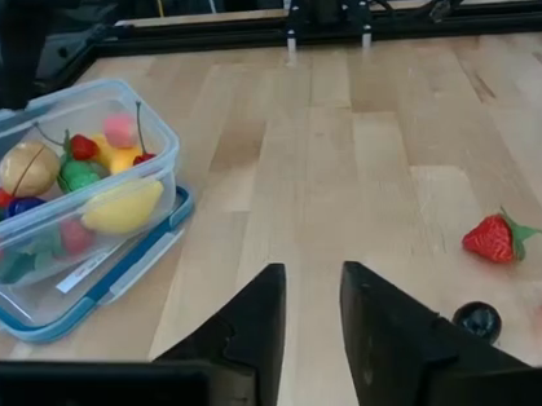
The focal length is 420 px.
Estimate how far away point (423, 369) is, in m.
0.059
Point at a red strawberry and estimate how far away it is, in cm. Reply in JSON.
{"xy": [496, 238], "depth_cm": 27.9}
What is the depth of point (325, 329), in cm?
26.1
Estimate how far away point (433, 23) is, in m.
0.582
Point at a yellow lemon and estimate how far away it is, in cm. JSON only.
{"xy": [119, 208], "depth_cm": 29.6}
